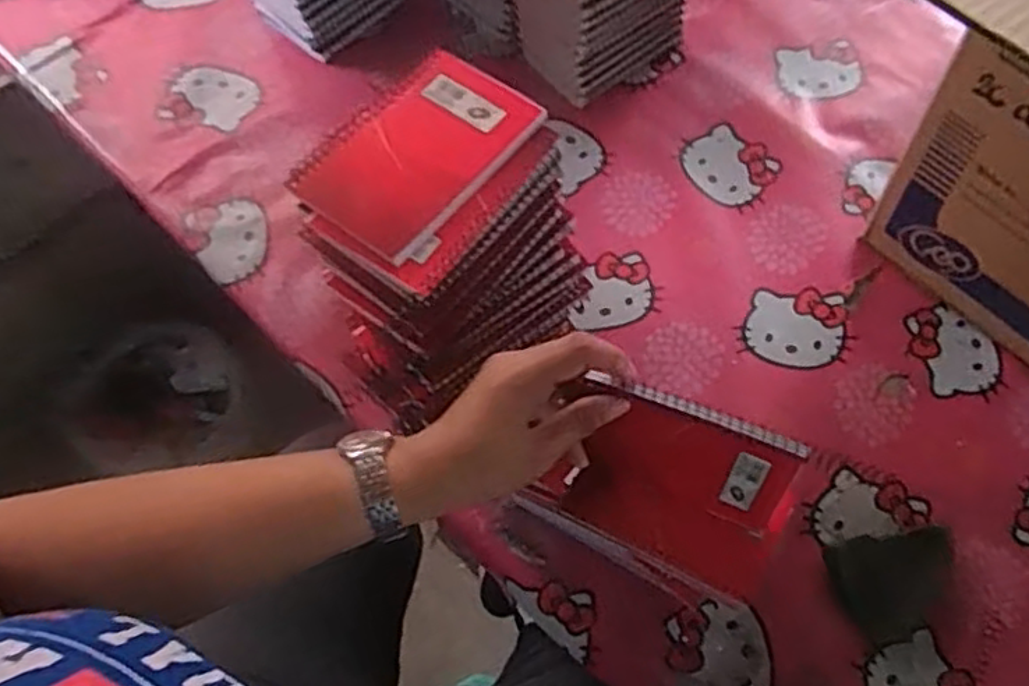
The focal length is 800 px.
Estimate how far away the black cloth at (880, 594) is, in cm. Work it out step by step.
Edges: (822, 562), (953, 562)
Actual size ≈ 9.3 cm
Size in the image = 953 − 822 = 131 px
Depth = focal length × actual size / size in the image = 800 × 9.3 / 131 = 56.8 cm
